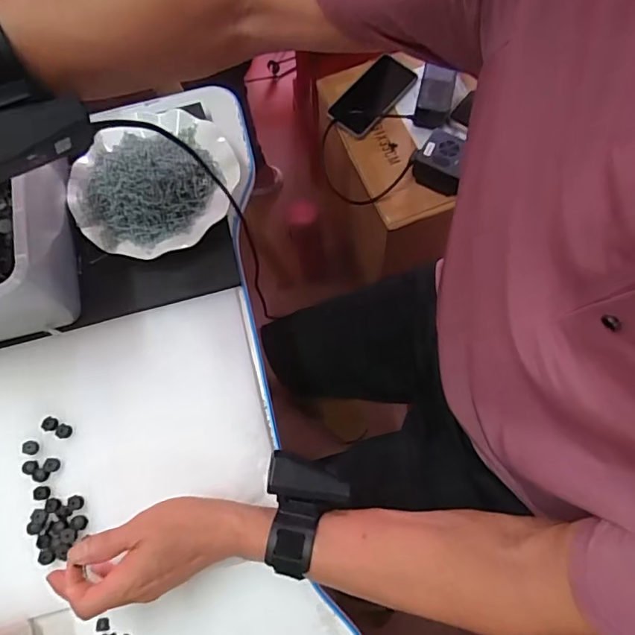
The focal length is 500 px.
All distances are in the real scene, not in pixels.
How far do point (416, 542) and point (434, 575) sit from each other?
0.03 m

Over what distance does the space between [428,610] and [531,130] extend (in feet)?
1.05

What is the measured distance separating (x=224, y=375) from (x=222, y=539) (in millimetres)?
167

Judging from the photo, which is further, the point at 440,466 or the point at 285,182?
the point at 285,182

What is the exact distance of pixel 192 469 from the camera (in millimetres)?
492

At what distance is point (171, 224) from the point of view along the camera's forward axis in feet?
1.75

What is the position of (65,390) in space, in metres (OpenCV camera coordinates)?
(-0.261, 0.076, 0.514)

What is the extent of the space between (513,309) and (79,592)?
0.39 metres

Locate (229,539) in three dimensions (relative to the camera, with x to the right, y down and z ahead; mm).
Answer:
(-72, 181, 404)

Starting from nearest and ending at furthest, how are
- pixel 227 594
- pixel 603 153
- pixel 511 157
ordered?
pixel 603 153 → pixel 511 157 → pixel 227 594

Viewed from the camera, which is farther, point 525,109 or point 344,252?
point 344,252

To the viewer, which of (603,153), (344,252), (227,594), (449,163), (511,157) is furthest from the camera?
(344,252)

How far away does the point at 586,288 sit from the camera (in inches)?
10.96

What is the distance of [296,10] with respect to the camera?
30.2cm

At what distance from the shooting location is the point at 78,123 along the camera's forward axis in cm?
32.0

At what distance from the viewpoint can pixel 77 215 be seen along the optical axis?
549mm

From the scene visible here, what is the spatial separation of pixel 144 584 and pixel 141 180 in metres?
0.37

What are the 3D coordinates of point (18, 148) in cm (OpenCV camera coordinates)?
(-18.1, -10.2, 30.0)

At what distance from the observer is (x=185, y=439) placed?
19.79 inches

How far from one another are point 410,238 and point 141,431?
0.50 m

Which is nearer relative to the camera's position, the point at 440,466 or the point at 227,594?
the point at 227,594

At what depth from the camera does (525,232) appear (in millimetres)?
312

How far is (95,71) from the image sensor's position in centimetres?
32.3
